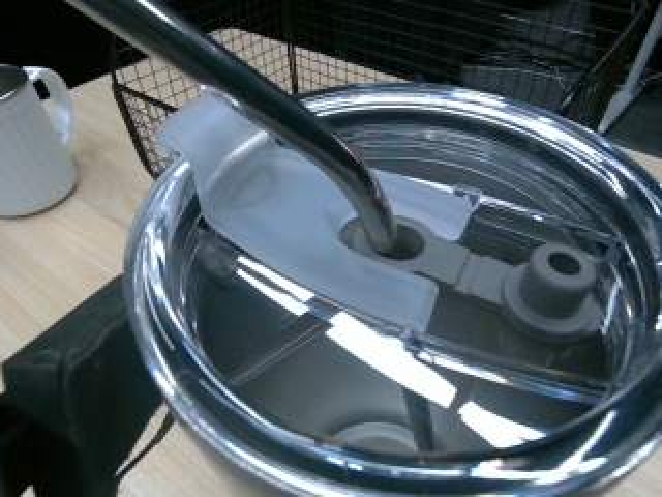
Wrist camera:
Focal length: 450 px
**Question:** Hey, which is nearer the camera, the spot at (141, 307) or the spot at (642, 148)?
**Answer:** the spot at (141, 307)

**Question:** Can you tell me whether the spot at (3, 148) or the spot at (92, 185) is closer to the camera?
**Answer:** the spot at (3, 148)

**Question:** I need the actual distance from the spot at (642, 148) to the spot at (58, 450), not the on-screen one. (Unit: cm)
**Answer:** 187.2 cm

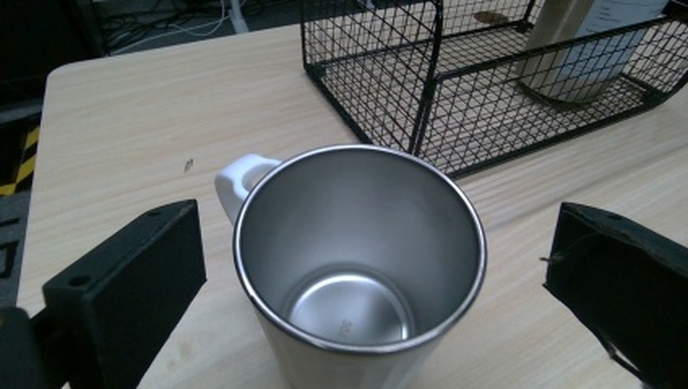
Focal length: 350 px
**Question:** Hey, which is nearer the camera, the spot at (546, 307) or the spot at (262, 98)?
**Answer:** the spot at (546, 307)

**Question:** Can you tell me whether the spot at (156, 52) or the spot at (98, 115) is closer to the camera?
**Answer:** the spot at (98, 115)

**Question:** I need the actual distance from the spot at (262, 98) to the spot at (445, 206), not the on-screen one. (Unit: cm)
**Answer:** 26.1 cm

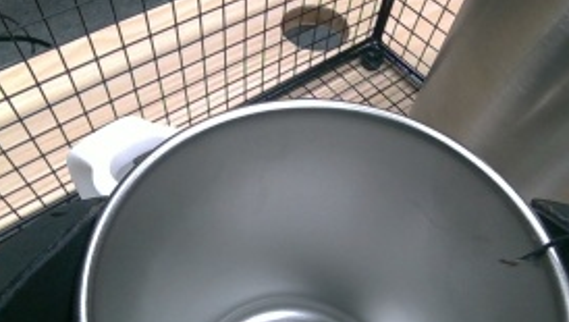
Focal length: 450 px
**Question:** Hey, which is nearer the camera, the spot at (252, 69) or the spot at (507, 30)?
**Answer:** the spot at (507, 30)

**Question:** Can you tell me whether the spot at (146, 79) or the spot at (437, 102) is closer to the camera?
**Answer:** the spot at (437, 102)

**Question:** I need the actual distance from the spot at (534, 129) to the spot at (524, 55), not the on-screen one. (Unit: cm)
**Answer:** 1.7 cm

